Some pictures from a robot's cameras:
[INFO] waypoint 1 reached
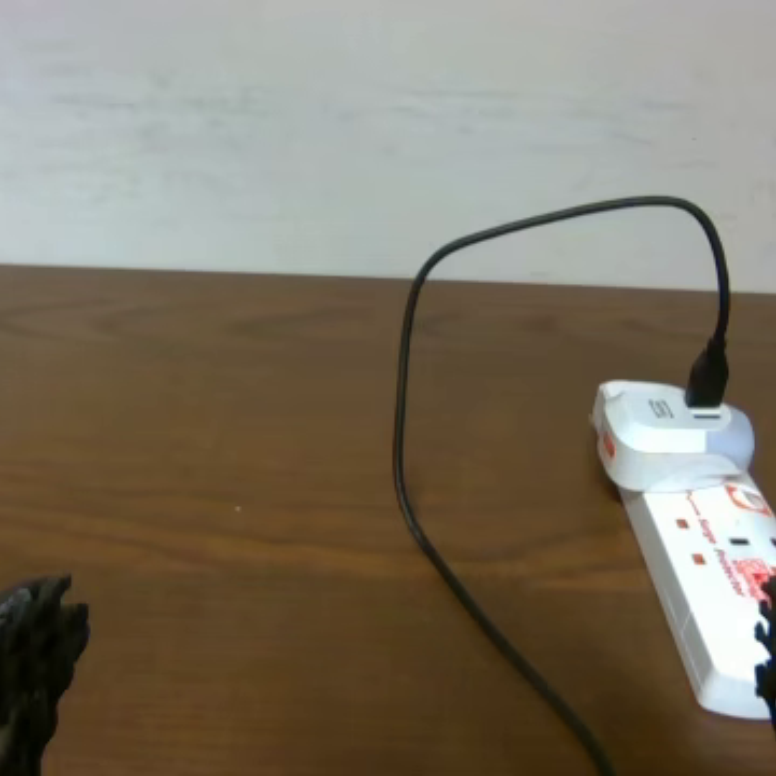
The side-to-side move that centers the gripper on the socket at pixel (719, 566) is 13.4 centimeters to the right.
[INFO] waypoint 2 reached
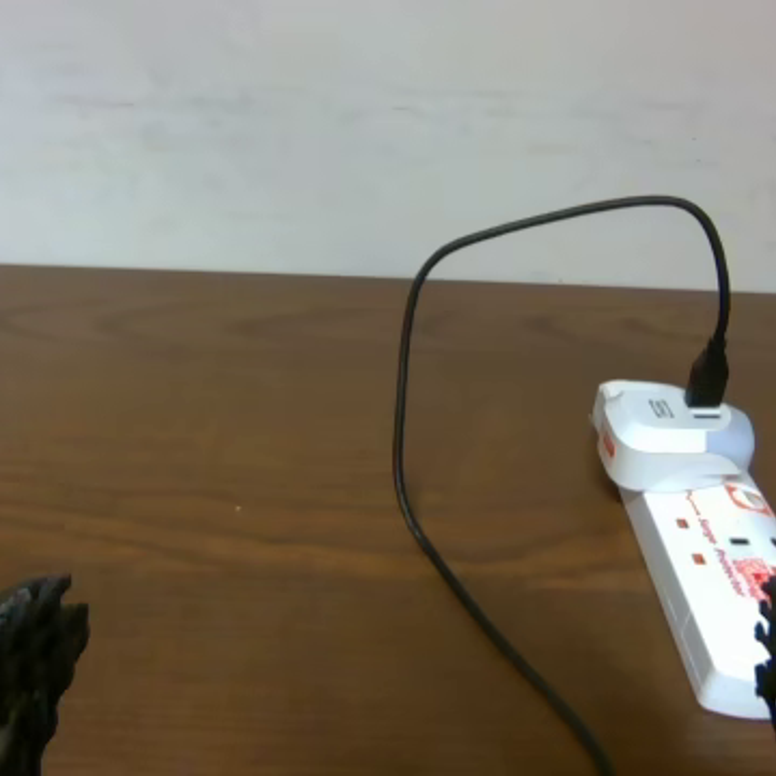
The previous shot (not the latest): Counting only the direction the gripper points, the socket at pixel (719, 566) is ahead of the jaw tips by 16.8 centimeters.
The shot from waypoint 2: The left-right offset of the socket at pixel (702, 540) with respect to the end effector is 13.2 centimeters to the right.
